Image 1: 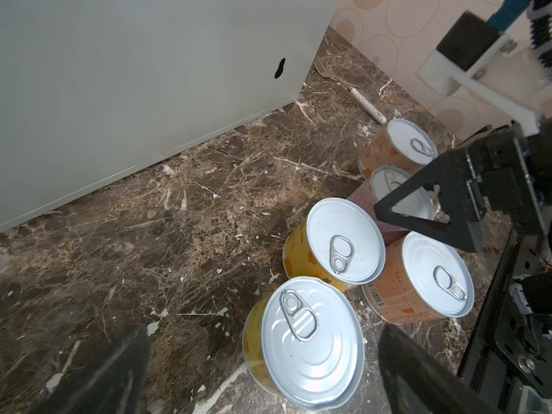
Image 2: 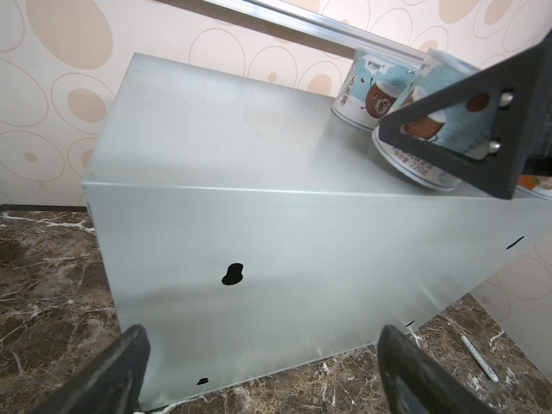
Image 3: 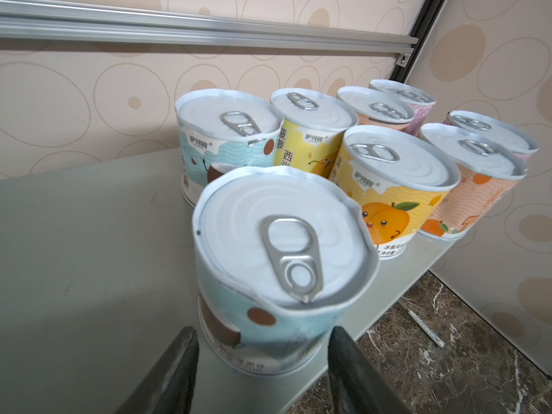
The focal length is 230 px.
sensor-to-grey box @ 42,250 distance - 12.6 centimeters.
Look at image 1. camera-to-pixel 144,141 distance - 21.3 centimeters.
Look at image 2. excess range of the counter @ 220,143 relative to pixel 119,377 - 6.8 centimeters.
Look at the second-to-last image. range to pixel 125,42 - 36.7 centimeters.
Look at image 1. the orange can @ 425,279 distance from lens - 21.4 centimeters.
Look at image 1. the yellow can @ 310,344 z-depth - 15.6 centimeters.
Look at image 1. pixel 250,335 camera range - 17.5 centimeters.
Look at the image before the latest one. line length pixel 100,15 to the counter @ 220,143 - 38.8 centimeters.
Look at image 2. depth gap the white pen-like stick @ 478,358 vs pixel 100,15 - 17.7 centimeters.
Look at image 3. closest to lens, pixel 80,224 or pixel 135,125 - Pixel 80,224.
